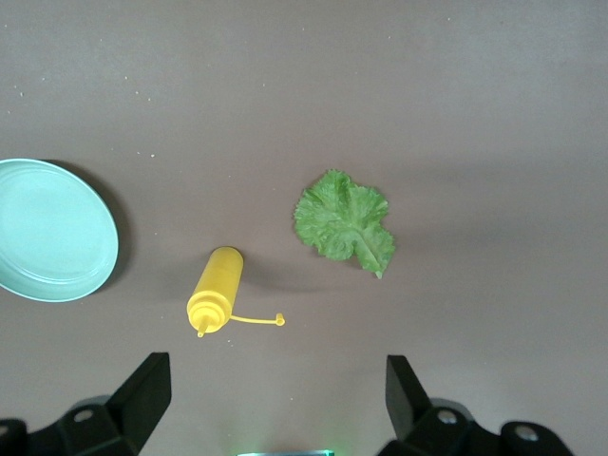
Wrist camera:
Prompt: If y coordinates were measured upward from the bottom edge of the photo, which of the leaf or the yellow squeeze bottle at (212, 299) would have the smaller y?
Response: the yellow squeeze bottle

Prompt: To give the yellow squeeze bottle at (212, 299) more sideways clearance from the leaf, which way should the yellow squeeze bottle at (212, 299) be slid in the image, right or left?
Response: left

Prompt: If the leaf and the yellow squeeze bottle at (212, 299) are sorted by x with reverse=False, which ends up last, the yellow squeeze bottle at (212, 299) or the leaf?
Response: the leaf

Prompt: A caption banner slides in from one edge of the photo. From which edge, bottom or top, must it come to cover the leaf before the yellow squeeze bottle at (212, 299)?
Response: top

